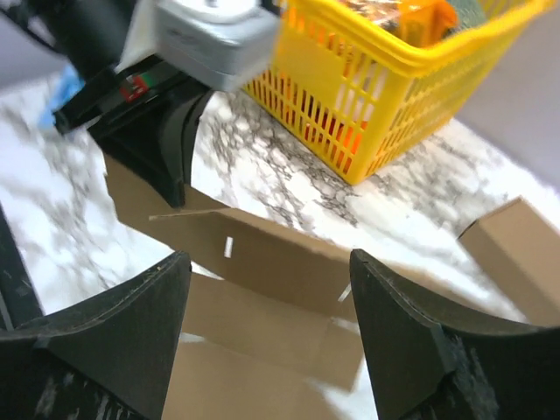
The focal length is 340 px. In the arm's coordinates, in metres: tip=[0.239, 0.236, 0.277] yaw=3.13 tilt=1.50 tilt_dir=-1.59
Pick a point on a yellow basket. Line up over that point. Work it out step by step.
Yellow basket: pixel (360, 102)
Going straight down, the gripper lands at: (250, 376)
Gap right in the picture ≈ 0.111 m
Gap up in the picture ≈ 0.265 m
Picture right, in the arm's axes = (cos(yaw), sin(yaw)) = (cos(3.13), sin(3.13)) = (-1.000, 0.012)
Picture up, in the arm's axes = (-sin(yaw), cos(yaw)) = (-0.012, -1.000)
Move = gap right × picture right + gap up × picture up = 0.111 × (-1.000, 0.012) + 0.265 × (-0.012, -1.000) = (-0.114, -0.264) m
Target = tip + move = (0.239, 0.236) + (-0.114, -0.264) = (0.125, -0.028) m
Length of the move = √((-0.114)² + (-0.264)²) = 0.288 m
Lined up to begin with (within 0.02 m)? 0.288 ≥ 0.02, so no
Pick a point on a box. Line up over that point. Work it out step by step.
Box: pixel (512, 242)
Going straight down, the gripper lands at: (250, 376)
Gap right in the picture ≈ 0.317 m
Gap up in the picture ≈ 0.146 m
Picture right, in the arm's axes = (cos(yaw), sin(yaw)) = (cos(3.13), sin(3.13)) = (-1.000, 0.012)
Picture up, in the arm's axes = (-sin(yaw), cos(yaw)) = (-0.012, -1.000)
Move = gap right × picture right + gap up × picture up = 0.317 × (-1.000, 0.012) + 0.146 × (-0.012, -1.000) = (-0.319, -0.142) m
Target = tip + move = (0.239, 0.236) + (-0.319, -0.142) = (-0.080, 0.094) m
Length of the move = √((-0.319)² + (-0.142)²) = 0.349 m
Lined up to begin with (within 0.02 m)? 0.349 ≥ 0.02, so no
